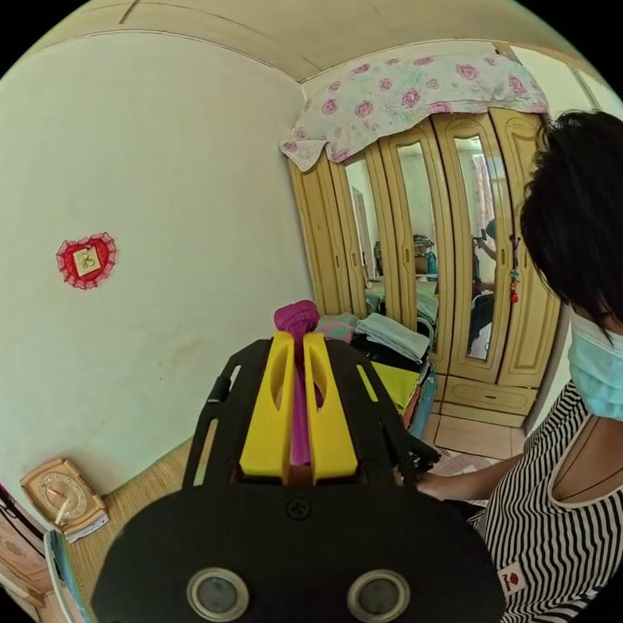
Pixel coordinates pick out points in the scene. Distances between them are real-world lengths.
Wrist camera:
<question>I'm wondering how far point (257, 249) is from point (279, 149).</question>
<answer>roughly 3.4 ft</answer>
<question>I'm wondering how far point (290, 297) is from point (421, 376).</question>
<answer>roughly 4.0 ft</answer>
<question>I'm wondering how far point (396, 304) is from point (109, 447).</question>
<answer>roughly 7.2 ft</answer>
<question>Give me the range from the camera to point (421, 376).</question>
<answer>Approximately 4.3 ft.</answer>
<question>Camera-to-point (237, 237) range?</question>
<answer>About 5.0 ft.</answer>
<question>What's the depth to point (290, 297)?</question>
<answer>6.4 ft or so.</answer>
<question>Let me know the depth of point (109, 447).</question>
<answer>About 2.5 ft.</answer>
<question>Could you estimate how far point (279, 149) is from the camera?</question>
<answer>Looks like 5.8 ft.</answer>
